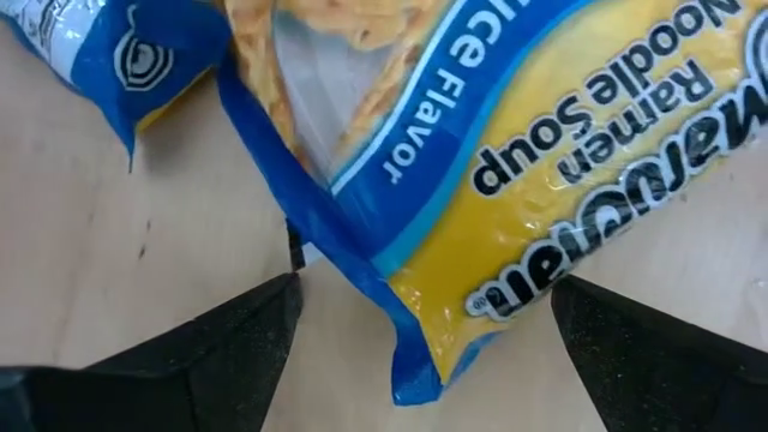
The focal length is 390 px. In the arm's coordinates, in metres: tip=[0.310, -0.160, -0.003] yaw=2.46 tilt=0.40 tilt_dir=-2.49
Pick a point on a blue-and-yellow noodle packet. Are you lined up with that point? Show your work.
Blue-and-yellow noodle packet: at (495, 125)
Spot straight below the gripper: (423, 288)
Error right in the image ~ 0.008 m
Error up in the image ~ 0.038 m
Image right, in the arm's axes = (cos(yaw), sin(yaw)) = (cos(2.46), sin(2.46)) = (-0.777, 0.630)
Image up, in the arm's axes = (-sin(yaw), cos(yaw)) = (-0.630, -0.777)
Move = error right * image right + error up * image up = 0.008 * (-0.777, 0.630) + 0.038 * (-0.630, -0.777) = (-0.030, -0.024) m
New position = tip + move = (0.310, -0.160) + (-0.030, -0.024) = (0.280, -0.184) m
Distance to move = sqrt((-0.030)**2 + (-0.024)**2) = 0.038 m
Lined up (within 0.02 m)? 0.038 >= 0.02, so no
